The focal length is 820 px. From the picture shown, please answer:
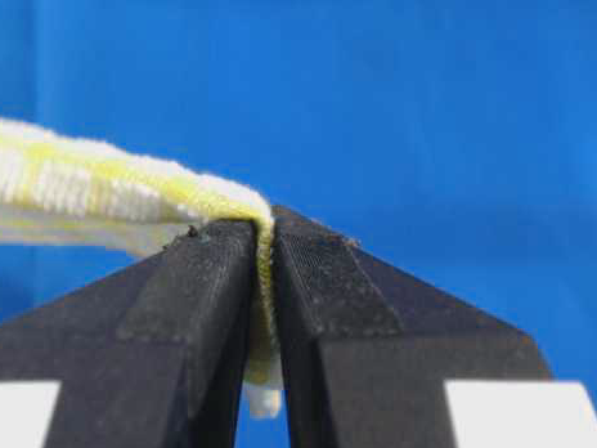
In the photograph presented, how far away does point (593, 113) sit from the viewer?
371 millimetres

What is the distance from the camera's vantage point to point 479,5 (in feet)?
1.24

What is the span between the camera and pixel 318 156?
336 mm

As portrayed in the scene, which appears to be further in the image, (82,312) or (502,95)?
(502,95)

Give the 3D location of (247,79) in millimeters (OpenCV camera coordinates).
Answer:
(-21, -61, 341)

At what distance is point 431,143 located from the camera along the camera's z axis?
34.9 centimetres

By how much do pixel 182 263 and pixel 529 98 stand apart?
290 millimetres

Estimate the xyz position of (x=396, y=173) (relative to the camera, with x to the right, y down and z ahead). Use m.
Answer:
(0.041, -0.021, 0.341)

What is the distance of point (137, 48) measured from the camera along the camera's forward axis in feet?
1.10

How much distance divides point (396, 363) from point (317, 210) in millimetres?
253

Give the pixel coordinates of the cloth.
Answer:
(52, 179)

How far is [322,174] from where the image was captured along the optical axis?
0.33m

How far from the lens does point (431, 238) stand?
0.33 m

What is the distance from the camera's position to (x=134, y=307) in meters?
0.09

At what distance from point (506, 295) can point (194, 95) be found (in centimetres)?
14.9

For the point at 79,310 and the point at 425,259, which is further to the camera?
the point at 425,259

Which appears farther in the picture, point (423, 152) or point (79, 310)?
point (423, 152)

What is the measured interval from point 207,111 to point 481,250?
12.5 cm
